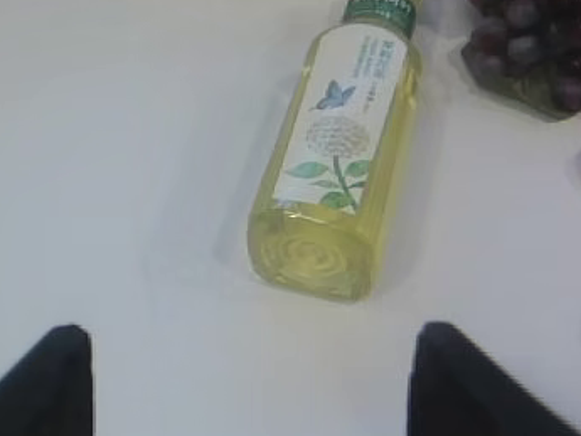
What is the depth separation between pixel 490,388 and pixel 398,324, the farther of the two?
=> 296 millimeters.
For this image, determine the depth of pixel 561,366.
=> 386 millimeters.
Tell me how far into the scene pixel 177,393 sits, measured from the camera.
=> 375 millimeters.
